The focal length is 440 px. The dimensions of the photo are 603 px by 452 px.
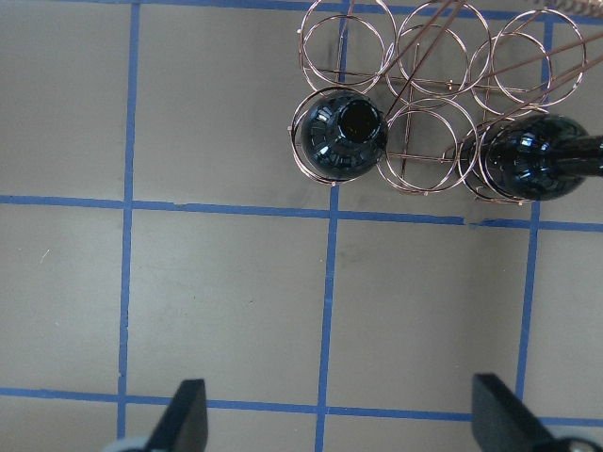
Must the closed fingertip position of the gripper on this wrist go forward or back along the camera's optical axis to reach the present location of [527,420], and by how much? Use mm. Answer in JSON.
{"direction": "back", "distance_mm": 46}

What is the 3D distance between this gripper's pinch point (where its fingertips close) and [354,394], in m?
0.40

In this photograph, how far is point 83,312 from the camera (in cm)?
52.8

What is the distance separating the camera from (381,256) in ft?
1.71

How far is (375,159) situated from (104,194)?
1.118 feet

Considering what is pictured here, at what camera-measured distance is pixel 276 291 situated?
52.5cm

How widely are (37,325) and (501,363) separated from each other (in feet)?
1.86

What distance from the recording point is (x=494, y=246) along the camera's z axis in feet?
1.70

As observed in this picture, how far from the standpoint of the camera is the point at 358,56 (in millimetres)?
507

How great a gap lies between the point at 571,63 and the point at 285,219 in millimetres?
383

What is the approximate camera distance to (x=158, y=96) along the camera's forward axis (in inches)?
20.12

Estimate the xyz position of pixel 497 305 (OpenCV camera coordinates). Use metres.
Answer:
(0.229, 0.099, 0.524)

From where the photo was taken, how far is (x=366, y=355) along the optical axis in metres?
0.53

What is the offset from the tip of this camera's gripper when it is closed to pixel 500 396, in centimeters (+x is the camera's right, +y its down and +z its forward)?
(4.6, -0.9, -3.3)

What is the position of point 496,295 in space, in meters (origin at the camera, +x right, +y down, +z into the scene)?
(0.227, 0.087, 0.523)

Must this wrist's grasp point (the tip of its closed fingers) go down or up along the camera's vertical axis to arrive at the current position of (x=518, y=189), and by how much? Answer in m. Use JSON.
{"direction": "up", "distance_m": 0.088}

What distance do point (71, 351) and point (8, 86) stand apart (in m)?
0.33

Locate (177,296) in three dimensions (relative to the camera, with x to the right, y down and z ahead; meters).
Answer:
(-0.156, 0.088, 0.526)

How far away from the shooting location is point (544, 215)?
1.695 ft

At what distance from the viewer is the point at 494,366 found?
52.8 cm

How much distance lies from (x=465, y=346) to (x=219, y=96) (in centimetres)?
42.0

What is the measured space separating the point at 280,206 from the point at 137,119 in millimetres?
198
